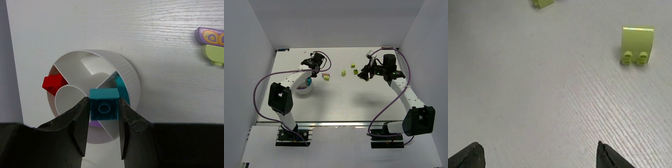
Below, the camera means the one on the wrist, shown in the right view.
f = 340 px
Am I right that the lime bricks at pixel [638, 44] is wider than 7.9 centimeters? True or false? false
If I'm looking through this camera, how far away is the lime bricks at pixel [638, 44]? approx. 35.0 centimeters
